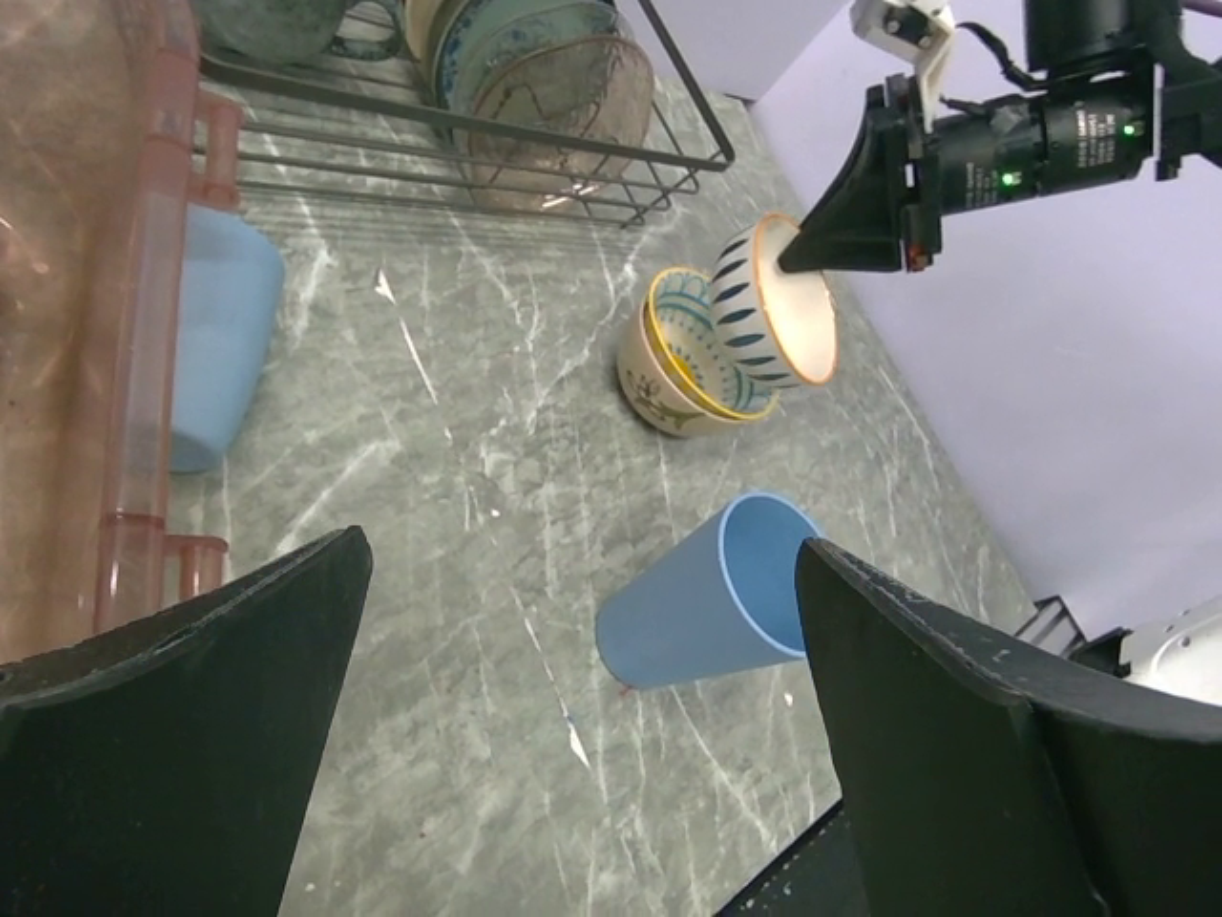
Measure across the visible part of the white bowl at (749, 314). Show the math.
Physical size ≈ 10.8 cm
Edge pixels: (763, 217), (780, 386)
Apparent size = √((780 − 763)² + (386 − 217)²) = 170 px
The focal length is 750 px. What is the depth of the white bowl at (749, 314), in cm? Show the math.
Distance from the camera = focal length × physical size / apparent size = 750 × 10.8 / 170 = 47.6 cm
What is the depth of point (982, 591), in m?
0.741
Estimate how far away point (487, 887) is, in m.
0.350
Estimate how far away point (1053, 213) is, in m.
0.758
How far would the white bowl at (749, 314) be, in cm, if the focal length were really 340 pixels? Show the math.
Distance from the camera = focal length × physical size / apparent size = 340 × 10.8 / 170 = 21.6 cm
